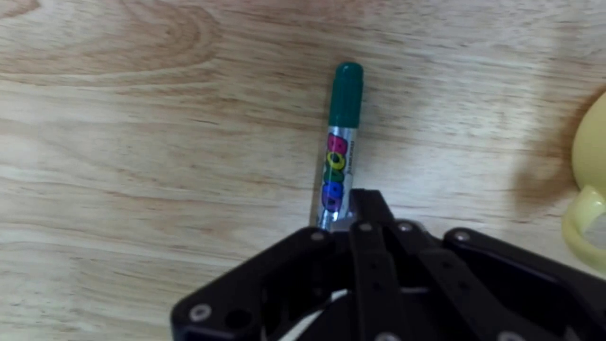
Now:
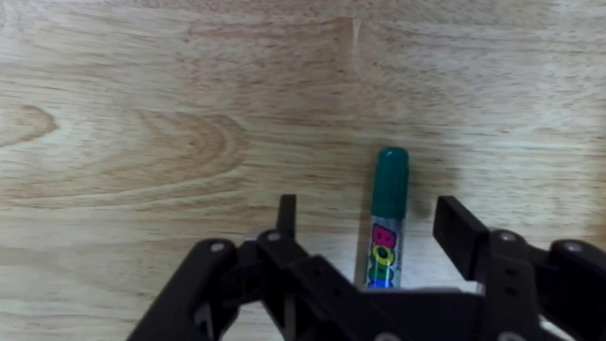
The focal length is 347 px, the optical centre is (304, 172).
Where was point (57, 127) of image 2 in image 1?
[40, 5]
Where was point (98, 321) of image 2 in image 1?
[83, 191]
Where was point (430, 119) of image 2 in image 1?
[395, 27]
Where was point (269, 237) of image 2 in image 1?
on the gripper
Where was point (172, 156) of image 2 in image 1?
[150, 43]
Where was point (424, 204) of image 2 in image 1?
[381, 109]
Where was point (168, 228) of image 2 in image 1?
[145, 112]
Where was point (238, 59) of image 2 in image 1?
out of view
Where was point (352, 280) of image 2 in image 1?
[310, 173]
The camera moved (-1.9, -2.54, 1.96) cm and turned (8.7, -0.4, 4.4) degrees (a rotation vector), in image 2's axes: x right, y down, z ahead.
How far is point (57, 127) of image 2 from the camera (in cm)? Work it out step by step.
In image 1: (40, 5)
Lens distortion: small
Corrected for the turn = (40, 5) rotated by (-8.7, 0.4, -4.4) degrees = (48, 85)
Disparity in y = 85 − 127 = -42 px
Pixels from centre = 85 − 172 = -87 px
Depth = (focal length × move down − pixels from centre × move ahead) / disparity = (347 × (-2.54) − (-87) × 1.96) / (-42) = (-881.38 − (-170.52)) / (-42) = -710.86 / (-42) = 16.9 cm
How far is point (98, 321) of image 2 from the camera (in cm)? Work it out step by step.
In image 1: (83, 191)
Lens distortion: small
Corrected for the turn = (83, 191) rotated by (-8.7, 0.4, -4.4) degrees = (85, 262)
Disparity in y = 262 − 321 = -59 px
Pixels from centre = 262 − 172 = 90 px
Depth = (focal length × move down − pixels from centre × move ahead) / disparity = (347 × (-2.54) − 90 × 1.96) / (-59) = (-881.38 − 176.4) / (-59) = -1057.78 / (-59) = 17.9 cm
